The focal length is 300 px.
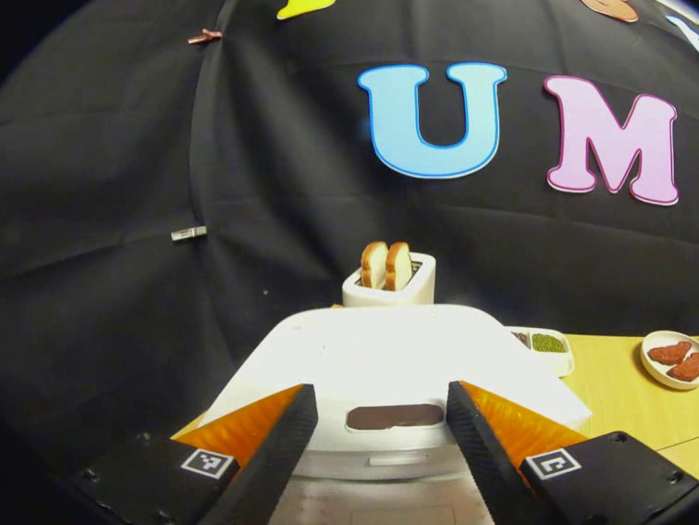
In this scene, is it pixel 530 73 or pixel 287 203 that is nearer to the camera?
pixel 530 73

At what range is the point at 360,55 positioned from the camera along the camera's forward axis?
527 mm

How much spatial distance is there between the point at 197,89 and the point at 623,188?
1144 mm

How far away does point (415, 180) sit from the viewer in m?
0.595

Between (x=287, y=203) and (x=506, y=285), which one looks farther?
(x=287, y=203)

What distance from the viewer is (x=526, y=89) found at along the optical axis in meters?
0.427

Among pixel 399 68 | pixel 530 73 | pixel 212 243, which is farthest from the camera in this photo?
pixel 212 243

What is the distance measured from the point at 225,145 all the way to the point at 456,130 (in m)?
0.604

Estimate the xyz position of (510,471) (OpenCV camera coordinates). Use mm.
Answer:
(49, 77, 61)

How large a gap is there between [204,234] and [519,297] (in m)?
0.846

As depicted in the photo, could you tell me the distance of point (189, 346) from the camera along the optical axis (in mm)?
763

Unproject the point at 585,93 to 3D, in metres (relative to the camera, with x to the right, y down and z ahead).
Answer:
(0.479, -0.411, 0.364)

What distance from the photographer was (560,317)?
0.554m

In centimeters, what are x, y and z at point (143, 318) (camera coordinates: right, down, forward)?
(-55.7, 16.4, 64.1)

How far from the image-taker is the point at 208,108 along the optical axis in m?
0.681

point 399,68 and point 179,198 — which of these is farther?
point 179,198

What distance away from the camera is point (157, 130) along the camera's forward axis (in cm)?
59.8

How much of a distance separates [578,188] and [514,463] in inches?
24.62

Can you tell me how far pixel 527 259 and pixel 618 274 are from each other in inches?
9.65

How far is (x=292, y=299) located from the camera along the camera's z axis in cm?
83.7

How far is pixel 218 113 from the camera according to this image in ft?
2.261

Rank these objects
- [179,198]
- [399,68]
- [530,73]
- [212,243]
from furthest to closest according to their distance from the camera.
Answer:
[212,243], [179,198], [399,68], [530,73]

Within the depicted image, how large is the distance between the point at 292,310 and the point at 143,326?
44.6 centimetres
